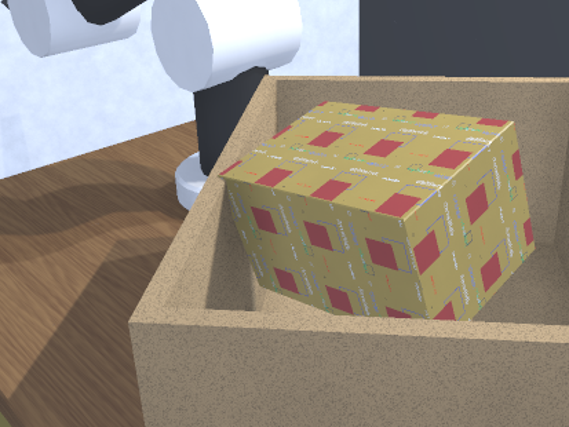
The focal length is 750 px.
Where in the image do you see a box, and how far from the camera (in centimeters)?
(385, 211), 41.0 centimeters

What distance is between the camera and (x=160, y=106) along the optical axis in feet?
9.105

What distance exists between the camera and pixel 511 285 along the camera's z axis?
0.678 m

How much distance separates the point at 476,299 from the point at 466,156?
91mm

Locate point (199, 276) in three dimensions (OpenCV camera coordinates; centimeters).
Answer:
(-5.1, 3.7, 44.6)

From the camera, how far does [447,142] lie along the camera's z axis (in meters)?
0.456

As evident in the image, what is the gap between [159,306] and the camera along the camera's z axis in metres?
0.378

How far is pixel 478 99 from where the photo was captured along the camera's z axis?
685 millimetres

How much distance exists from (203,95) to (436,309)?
0.438 meters

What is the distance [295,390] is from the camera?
1.224 feet

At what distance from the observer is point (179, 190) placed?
843 mm

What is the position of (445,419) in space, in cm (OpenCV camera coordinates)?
(7.9, 10.1, 36.8)

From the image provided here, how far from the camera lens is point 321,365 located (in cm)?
36.4
